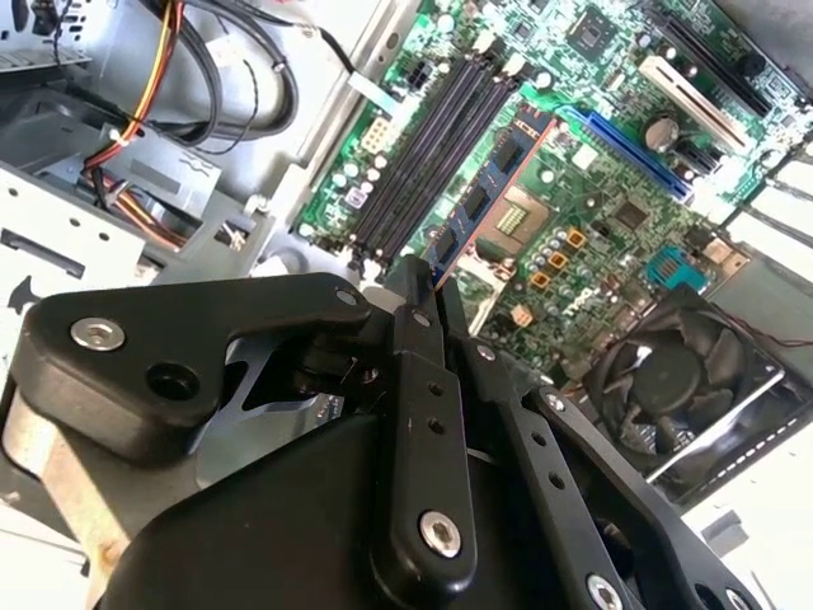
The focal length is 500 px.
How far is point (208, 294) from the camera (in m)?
0.089
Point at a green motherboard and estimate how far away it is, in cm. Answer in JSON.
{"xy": [563, 270], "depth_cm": 35.8}
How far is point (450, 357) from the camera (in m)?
0.120
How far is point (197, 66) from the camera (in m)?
0.291
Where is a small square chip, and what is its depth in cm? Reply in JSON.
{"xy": [593, 31], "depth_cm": 28.2}
